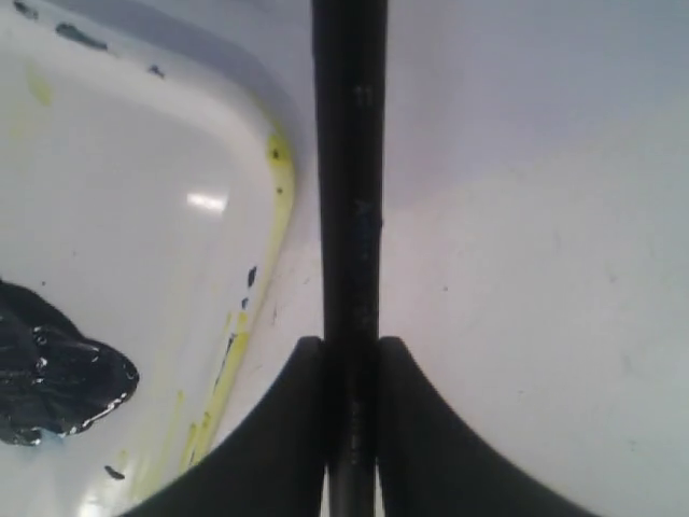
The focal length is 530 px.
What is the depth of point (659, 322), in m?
0.165
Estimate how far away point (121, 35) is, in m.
0.134
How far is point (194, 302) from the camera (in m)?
0.178
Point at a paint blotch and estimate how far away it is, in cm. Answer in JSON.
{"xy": [68, 31], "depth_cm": 13.3}
